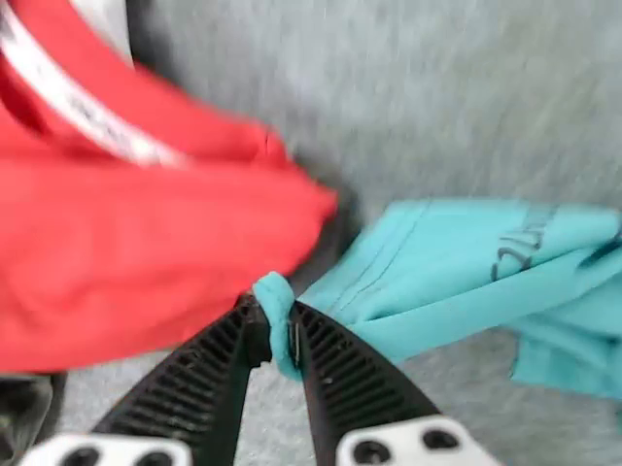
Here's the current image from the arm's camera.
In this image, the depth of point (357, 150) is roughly 21.8 cm.
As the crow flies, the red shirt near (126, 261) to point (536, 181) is 19.2 cm.
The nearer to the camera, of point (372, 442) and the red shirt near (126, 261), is point (372, 442).
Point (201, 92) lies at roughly 21.6 cm from the camera.
